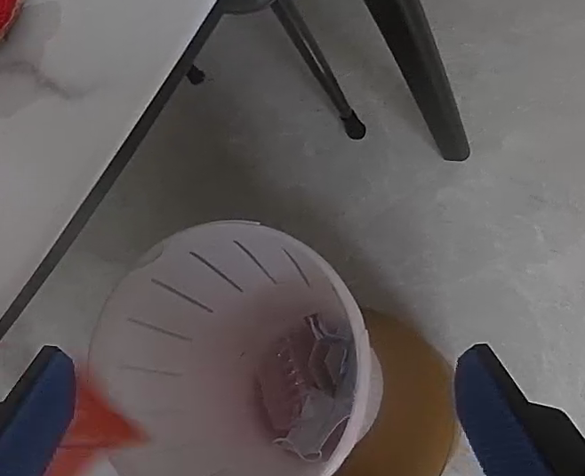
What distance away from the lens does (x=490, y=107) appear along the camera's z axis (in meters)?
0.956

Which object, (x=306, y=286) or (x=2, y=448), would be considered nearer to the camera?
(x=2, y=448)

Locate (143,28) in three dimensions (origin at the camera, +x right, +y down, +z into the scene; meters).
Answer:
(-0.073, -0.102, 0.249)

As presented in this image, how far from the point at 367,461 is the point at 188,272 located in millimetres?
312

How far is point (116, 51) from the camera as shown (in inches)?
9.87

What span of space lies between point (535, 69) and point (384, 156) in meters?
0.345

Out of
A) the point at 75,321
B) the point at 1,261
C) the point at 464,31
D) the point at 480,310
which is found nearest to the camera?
the point at 1,261

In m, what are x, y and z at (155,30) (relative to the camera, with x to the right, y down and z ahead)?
(-0.066, -0.100, 0.246)

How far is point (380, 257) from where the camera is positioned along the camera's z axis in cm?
95.2

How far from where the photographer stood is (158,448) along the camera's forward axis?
48.4 cm

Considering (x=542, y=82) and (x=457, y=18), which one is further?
(x=457, y=18)

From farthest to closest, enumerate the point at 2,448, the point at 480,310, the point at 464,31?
the point at 464,31
the point at 480,310
the point at 2,448

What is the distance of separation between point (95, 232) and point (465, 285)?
798 mm

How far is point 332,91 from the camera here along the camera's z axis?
928 millimetres

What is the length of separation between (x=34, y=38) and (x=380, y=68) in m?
0.873

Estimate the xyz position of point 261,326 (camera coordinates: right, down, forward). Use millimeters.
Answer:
(-34, 98, 606)

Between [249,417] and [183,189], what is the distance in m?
0.644

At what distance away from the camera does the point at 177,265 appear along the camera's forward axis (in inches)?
19.77

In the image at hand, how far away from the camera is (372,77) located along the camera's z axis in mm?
1059

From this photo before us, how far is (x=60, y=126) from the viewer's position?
0.248 meters

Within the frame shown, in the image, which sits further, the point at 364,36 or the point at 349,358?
the point at 364,36

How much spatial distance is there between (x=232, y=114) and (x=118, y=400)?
0.791m

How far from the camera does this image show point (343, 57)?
109.6 cm
